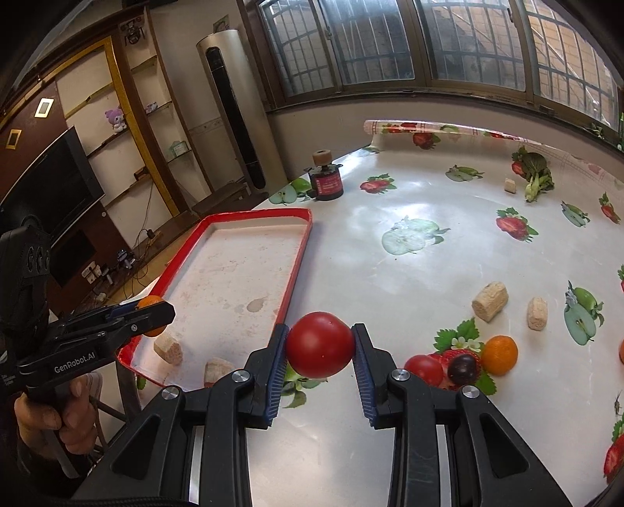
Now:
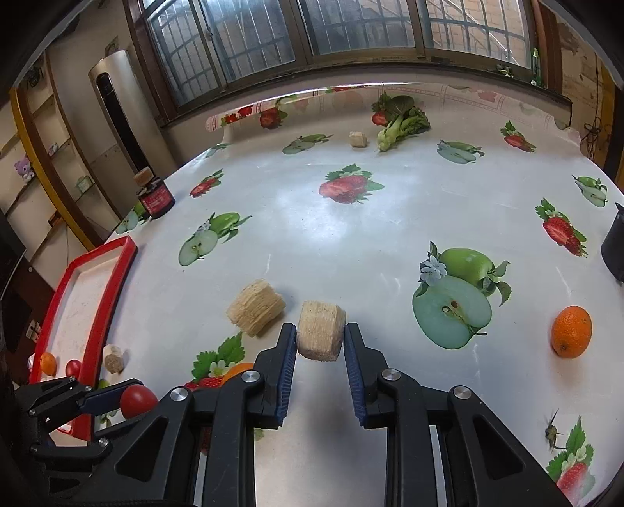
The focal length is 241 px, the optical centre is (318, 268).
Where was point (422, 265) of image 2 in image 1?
[566, 294]
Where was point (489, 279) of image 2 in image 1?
[595, 311]
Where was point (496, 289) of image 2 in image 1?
[598, 317]
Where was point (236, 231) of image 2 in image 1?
[441, 238]
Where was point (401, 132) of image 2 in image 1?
[539, 188]
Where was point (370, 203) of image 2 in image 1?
[533, 244]
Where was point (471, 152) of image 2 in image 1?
[582, 217]
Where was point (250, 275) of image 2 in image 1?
[469, 277]
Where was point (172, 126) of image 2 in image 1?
[279, 113]
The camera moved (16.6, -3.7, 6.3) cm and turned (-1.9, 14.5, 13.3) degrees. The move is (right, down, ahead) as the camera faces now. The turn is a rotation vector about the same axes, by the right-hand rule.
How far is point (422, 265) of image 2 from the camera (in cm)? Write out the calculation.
In image 1: (566, 294)
Lens distortion: too large to triangulate
Depth ~ 17.6 cm
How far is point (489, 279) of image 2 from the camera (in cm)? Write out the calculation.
In image 1: (595, 311)
Lens distortion: too large to triangulate
Depth ~ 15.3 cm
